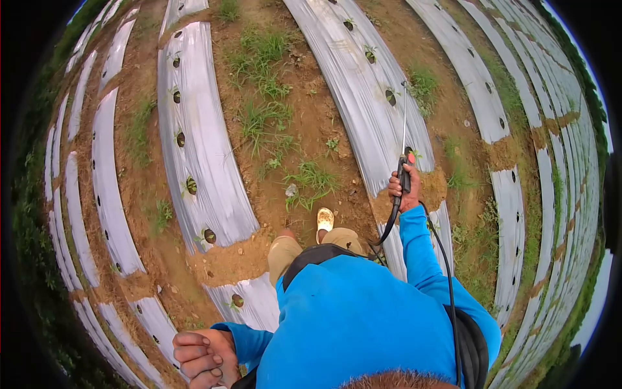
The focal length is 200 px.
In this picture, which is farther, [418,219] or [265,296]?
[265,296]

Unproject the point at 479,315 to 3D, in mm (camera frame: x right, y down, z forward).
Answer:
(230, 157, 171)

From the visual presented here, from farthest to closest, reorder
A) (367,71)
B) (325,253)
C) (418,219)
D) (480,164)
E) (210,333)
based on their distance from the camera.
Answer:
(480,164), (367,71), (325,253), (418,219), (210,333)

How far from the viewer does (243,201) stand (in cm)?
121.6

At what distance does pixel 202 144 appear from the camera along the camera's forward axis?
3.635 feet

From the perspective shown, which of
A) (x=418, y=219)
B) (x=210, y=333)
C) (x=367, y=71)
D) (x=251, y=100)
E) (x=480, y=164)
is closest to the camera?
(x=210, y=333)

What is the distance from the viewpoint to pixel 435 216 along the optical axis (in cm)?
117.6

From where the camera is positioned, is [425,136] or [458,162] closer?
[425,136]

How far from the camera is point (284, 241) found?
0.765 meters

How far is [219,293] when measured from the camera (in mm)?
1191

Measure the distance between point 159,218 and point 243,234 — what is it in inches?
31.20

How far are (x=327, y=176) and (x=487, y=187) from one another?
63.23 inches

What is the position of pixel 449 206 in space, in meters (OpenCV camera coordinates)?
(1.135, 0.024, 1.400)

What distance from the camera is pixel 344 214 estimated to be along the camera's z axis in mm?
1370

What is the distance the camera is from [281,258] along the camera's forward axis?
2.212ft

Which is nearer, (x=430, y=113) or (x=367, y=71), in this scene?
(x=367, y=71)

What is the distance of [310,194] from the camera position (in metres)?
1.321

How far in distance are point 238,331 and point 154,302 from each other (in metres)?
1.877

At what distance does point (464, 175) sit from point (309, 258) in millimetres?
1669

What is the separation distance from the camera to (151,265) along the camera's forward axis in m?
1.301

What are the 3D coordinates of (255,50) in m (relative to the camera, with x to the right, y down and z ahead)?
(-0.478, -1.211, 1.176)

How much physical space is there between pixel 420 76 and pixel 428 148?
636mm

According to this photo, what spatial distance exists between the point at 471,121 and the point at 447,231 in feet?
3.551
